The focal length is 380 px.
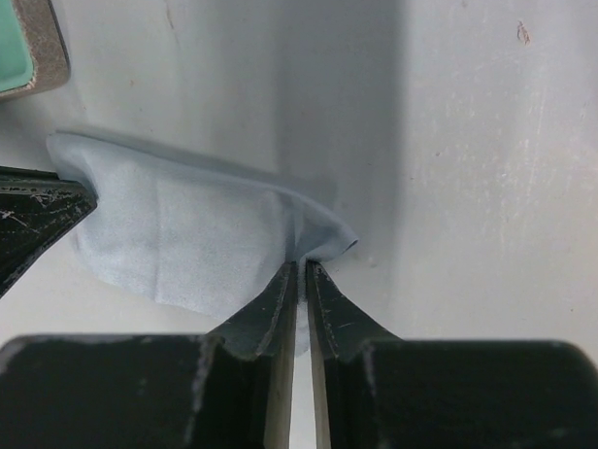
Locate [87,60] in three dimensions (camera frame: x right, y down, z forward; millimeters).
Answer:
(-81, -63, 147)

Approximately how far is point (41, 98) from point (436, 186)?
162 mm

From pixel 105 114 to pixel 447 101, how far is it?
0.129 metres

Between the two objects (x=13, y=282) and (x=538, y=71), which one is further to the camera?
(x=13, y=282)

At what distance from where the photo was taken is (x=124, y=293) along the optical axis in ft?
0.601

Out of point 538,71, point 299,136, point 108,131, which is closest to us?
point 538,71

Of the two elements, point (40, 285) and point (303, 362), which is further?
point (40, 285)

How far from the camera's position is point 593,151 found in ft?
0.367

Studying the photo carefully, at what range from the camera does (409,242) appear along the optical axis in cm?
13.7

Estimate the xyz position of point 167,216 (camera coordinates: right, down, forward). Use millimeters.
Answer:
(-55, -3, 159)

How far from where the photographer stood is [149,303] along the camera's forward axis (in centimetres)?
18.1

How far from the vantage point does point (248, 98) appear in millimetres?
135

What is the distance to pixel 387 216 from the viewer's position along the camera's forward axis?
0.136 meters

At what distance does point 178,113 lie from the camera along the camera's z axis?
0.144 metres

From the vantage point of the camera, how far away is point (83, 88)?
15.1 cm

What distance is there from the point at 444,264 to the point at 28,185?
156 mm

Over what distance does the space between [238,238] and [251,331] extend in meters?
0.075

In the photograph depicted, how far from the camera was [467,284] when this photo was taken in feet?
0.447

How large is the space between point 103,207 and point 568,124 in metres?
0.177

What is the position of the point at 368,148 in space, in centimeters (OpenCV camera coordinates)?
(2.4, -2.6, 13.0)

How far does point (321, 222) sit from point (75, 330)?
0.154 meters

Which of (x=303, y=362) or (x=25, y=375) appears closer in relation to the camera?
(x=25, y=375)

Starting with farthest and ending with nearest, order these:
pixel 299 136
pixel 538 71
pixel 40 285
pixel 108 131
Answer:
1. pixel 40 285
2. pixel 108 131
3. pixel 299 136
4. pixel 538 71
